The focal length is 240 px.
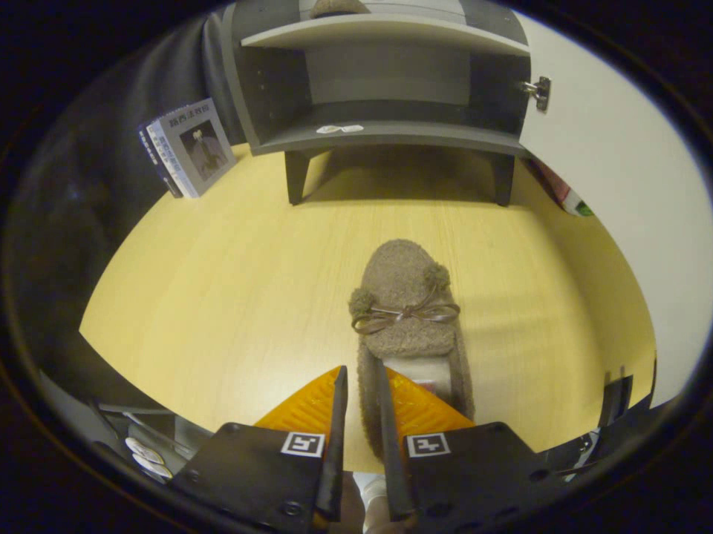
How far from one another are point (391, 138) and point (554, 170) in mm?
187

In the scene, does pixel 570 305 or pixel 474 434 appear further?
pixel 570 305

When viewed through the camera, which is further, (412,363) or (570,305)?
(570,305)

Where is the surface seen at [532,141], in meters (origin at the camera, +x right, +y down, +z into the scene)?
(0.203, -0.176, 0.192)

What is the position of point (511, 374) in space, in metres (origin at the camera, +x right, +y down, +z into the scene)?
(0.153, 0.121, 0.183)

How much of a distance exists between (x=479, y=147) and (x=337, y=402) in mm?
315

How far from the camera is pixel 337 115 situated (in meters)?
0.31

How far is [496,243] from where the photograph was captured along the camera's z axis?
287mm

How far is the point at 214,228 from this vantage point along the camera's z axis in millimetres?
358

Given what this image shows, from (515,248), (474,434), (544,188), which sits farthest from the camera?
(544,188)

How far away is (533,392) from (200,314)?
0.40 m

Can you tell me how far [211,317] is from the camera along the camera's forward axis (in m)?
0.25

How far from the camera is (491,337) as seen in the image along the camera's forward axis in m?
0.21

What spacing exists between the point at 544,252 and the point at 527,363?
0.18m

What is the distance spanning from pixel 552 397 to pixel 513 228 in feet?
0.89

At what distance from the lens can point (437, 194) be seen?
1.182ft

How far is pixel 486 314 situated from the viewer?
22.7cm

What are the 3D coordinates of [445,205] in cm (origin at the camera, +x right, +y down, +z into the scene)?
(13.4, -10.8, 34.2)

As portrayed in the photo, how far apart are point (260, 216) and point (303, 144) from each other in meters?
0.16

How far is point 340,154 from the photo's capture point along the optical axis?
457mm

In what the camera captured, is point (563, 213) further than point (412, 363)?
Yes

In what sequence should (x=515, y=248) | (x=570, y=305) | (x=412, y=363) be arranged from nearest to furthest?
(x=412, y=363) < (x=570, y=305) < (x=515, y=248)

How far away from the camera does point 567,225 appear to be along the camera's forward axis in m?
0.30
